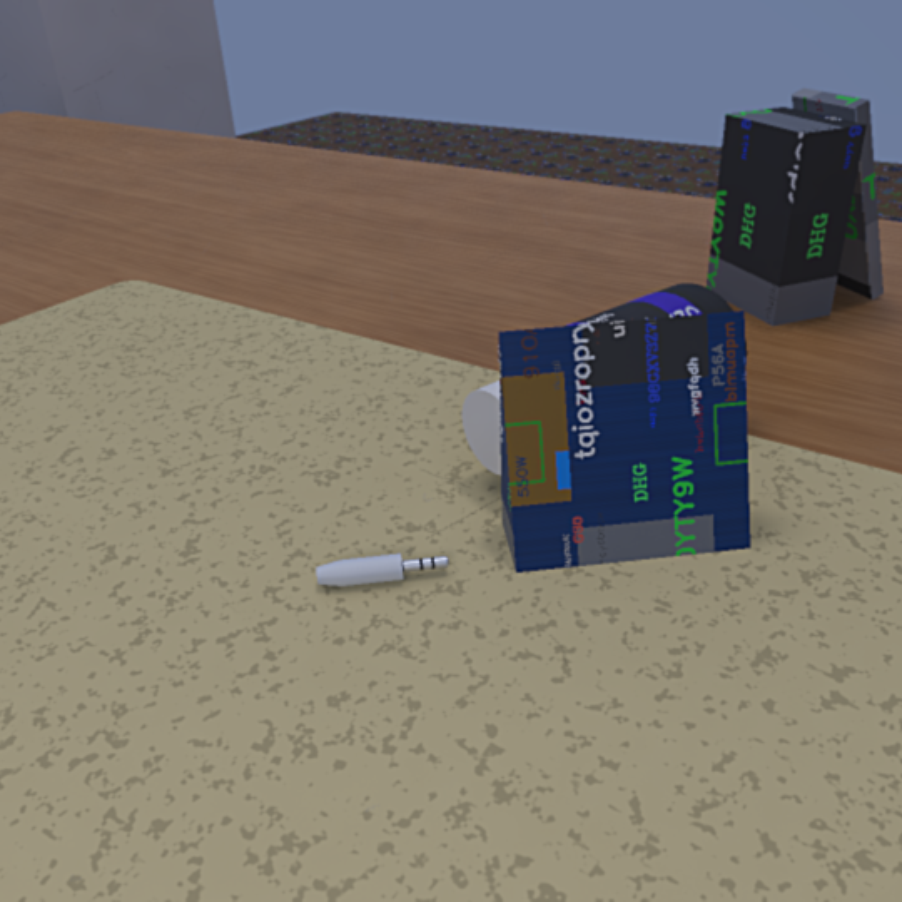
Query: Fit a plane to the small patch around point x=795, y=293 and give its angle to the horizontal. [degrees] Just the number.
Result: 90
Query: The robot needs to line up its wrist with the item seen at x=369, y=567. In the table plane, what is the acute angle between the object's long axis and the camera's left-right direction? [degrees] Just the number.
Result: 7
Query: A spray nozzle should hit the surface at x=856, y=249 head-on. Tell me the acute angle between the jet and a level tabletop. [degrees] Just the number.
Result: 19
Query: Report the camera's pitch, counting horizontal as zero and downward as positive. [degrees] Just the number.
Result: 31
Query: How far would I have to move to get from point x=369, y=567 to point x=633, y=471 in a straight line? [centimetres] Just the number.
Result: 8
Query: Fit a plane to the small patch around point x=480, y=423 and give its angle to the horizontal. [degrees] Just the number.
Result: 90
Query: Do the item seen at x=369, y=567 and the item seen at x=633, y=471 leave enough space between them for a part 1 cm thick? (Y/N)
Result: Y
